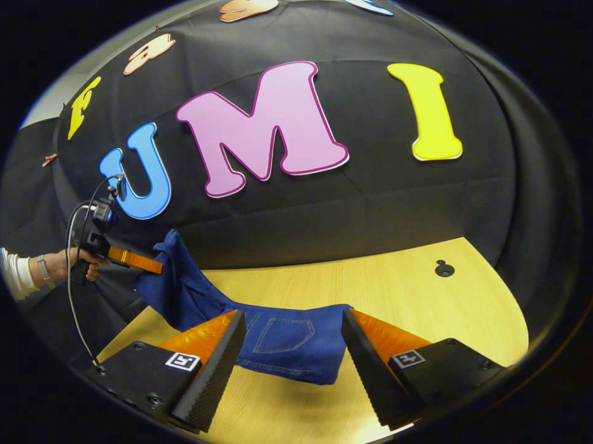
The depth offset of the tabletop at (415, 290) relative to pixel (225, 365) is 29 centimeters.
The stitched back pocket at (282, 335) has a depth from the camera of 34 centimeters.
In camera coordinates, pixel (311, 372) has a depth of 24 centimeters.
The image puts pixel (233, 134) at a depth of 39 centimeters.
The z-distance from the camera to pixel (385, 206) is 45 centimeters.
